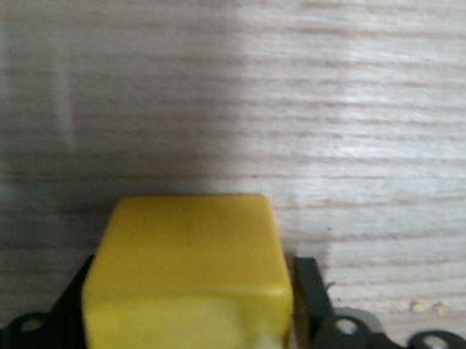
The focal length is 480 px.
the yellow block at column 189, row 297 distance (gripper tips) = 6 centimeters.
